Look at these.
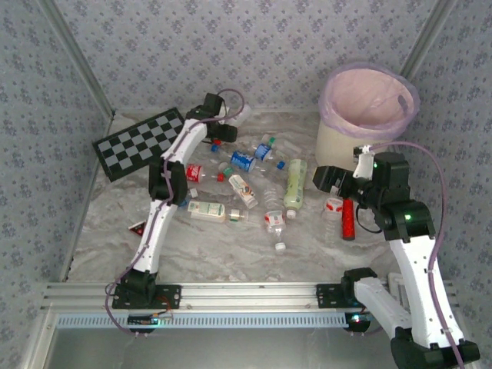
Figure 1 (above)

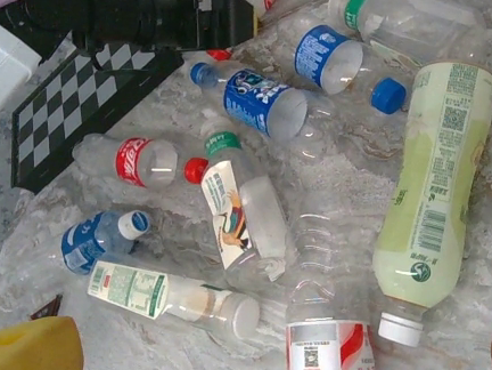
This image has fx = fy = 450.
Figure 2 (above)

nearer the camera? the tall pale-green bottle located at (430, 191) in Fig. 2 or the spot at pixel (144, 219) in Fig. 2 the tall pale-green bottle located at (430, 191) in Fig. 2
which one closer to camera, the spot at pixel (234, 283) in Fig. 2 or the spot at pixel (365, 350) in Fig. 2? the spot at pixel (365, 350) in Fig. 2
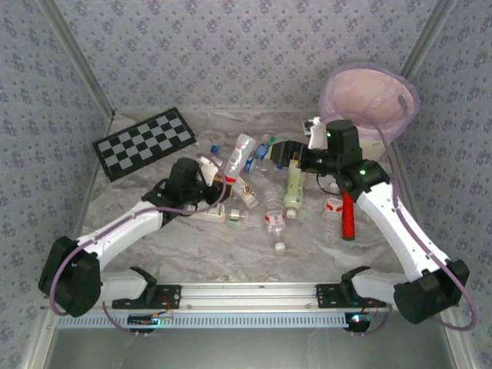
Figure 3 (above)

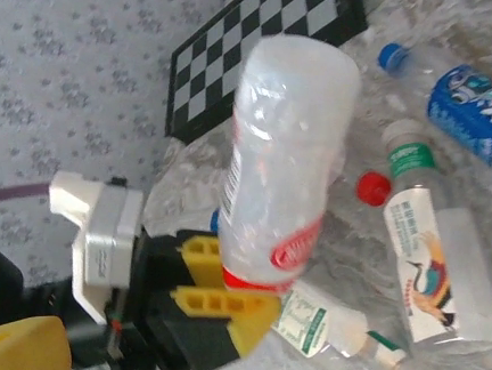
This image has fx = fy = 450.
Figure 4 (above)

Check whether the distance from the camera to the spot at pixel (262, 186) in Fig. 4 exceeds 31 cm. no
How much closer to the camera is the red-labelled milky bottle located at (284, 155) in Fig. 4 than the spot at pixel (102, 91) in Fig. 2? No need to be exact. 49 cm
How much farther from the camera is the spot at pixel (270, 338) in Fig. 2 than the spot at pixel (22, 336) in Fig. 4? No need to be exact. 34 cm
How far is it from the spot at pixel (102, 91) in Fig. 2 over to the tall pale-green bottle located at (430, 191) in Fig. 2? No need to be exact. 53 cm
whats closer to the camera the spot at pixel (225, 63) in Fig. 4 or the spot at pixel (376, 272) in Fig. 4 the spot at pixel (376, 272) in Fig. 4
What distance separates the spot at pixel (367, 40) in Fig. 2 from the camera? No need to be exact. 43 cm
